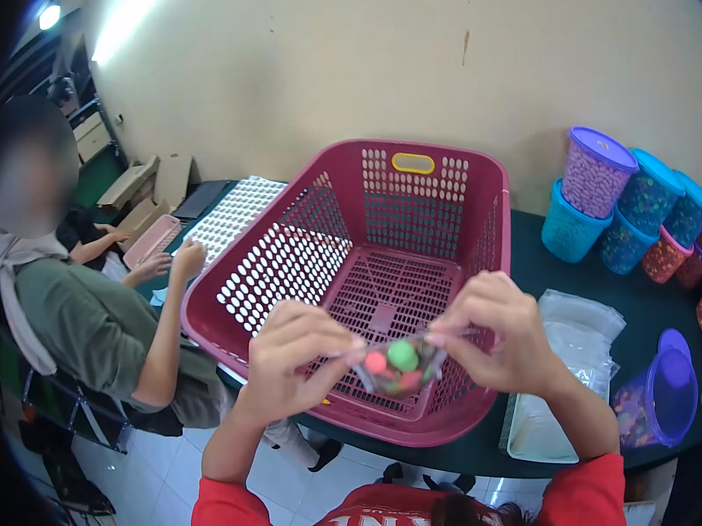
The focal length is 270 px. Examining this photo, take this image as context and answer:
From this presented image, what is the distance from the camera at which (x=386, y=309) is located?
0.64 meters

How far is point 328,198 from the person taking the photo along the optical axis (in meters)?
0.65

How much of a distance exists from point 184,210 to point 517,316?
1399 millimetres

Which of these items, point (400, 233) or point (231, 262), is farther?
point (400, 233)

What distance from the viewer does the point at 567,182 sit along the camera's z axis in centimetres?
50.4

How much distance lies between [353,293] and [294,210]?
259mm

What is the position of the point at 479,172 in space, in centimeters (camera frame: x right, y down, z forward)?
(27.1, -19.3, 50.4)

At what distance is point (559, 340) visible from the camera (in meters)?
0.40

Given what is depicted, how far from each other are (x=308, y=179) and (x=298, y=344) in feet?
1.55

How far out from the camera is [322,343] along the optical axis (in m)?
0.17

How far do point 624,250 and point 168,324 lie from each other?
1135 mm

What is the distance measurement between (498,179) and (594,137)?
1.149ft

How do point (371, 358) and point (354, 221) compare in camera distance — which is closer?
point (371, 358)

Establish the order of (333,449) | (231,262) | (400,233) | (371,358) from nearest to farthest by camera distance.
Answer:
(371,358) → (231,262) → (400,233) → (333,449)

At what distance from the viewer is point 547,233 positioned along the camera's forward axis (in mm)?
627

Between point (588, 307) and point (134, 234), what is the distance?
5.748 ft

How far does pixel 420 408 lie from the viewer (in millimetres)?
465

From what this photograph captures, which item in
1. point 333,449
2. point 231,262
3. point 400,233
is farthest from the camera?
point 333,449

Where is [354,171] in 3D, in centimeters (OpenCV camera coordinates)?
(0.6, -22.6, 64.1)

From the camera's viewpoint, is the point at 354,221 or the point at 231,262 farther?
the point at 354,221

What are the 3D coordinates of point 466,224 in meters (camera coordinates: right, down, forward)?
(0.278, -0.092, 0.605)

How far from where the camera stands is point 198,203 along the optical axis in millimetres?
1125

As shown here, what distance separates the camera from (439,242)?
2.249ft
